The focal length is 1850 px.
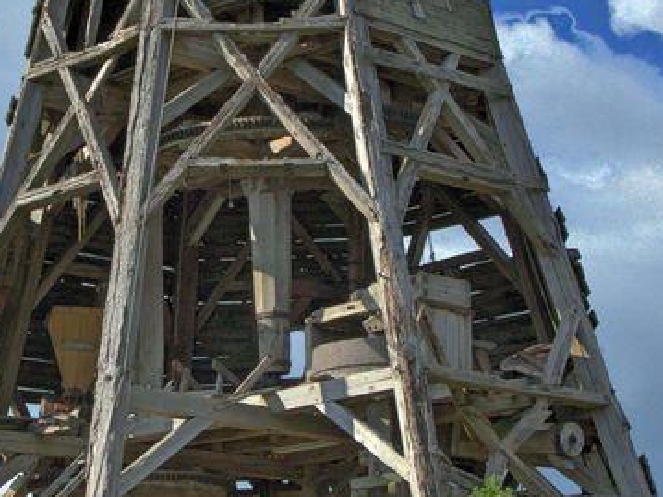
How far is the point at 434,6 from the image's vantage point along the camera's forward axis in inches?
913

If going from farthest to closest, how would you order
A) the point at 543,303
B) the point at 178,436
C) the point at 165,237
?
the point at 165,237 → the point at 543,303 → the point at 178,436

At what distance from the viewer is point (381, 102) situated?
21.5 meters

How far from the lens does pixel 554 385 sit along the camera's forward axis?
70.0ft

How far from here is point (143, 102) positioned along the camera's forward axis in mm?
21141

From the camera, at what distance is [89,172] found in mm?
22269

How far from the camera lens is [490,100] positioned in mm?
23340

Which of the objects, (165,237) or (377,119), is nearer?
(377,119)

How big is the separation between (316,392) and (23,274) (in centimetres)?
597

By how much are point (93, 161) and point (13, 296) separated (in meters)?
3.58

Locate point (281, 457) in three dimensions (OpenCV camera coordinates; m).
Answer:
(-0.64, 2.65, 23.81)

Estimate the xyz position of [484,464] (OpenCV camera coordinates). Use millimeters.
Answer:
(1830, 2578, 22495)

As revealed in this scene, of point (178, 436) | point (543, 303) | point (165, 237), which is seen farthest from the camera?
point (165, 237)

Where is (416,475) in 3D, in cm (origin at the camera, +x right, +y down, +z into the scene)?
(84, 225, 1863)

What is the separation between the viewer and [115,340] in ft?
64.2

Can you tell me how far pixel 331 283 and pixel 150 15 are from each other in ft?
25.4

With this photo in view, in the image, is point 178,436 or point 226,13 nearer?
point 178,436

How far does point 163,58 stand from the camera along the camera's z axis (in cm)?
2158

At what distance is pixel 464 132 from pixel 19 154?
5.59 metres

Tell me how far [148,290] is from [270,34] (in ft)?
11.4

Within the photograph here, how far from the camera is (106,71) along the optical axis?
22.3 m

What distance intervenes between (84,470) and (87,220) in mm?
6248
